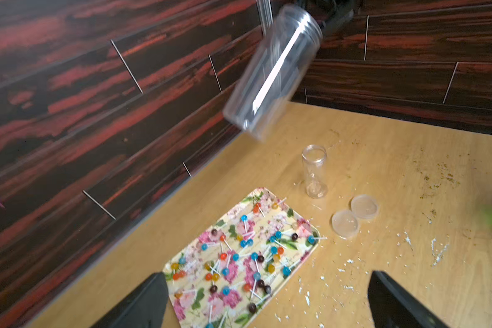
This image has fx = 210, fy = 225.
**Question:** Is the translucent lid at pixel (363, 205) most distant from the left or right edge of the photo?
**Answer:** left

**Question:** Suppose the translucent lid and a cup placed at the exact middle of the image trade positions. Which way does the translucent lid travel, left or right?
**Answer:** left

